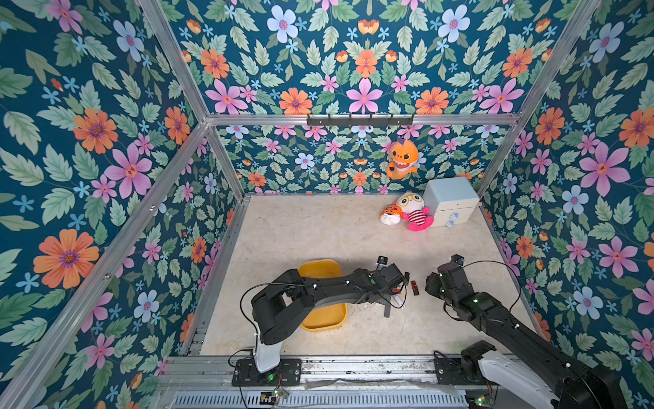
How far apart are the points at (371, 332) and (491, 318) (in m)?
0.398
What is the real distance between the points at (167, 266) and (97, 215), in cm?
27.7
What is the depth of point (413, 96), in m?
0.902
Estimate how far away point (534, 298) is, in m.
0.918
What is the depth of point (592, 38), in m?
0.696
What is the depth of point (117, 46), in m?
0.617
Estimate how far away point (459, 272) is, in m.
0.651
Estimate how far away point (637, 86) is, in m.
0.591
